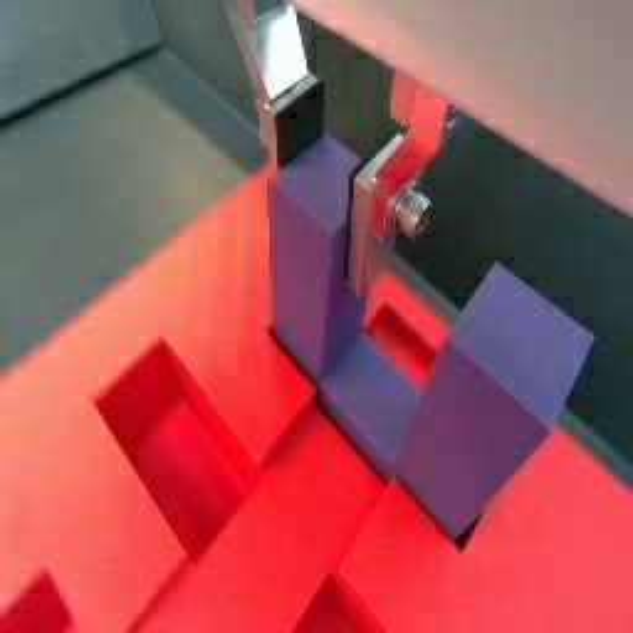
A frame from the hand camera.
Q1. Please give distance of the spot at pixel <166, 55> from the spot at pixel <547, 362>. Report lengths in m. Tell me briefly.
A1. Roughly 0.385 m.

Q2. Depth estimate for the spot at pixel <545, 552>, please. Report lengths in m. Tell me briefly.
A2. The spot at pixel <545, 552> sits about 0.143 m away.

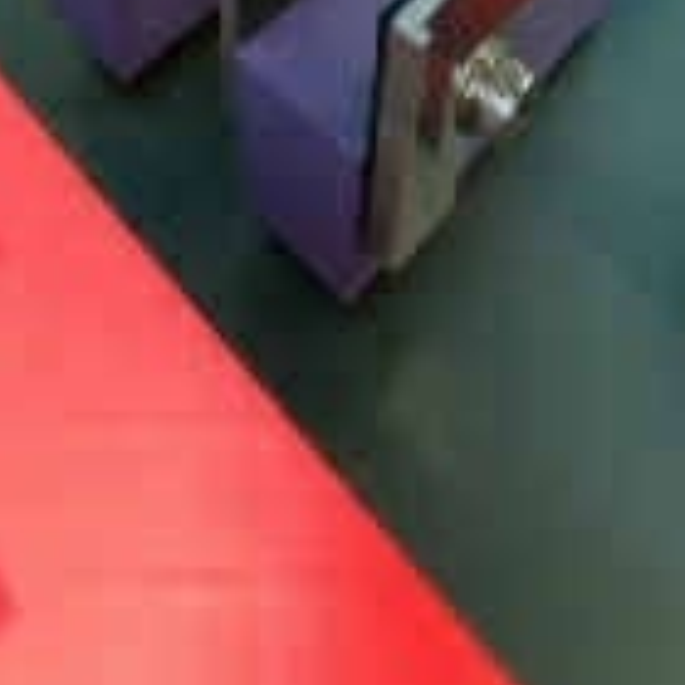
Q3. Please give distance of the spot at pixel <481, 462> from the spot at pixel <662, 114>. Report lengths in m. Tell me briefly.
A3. Roughly 0.088 m.

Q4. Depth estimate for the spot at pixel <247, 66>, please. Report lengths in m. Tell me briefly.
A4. The spot at pixel <247, 66> sits about 0.143 m away.

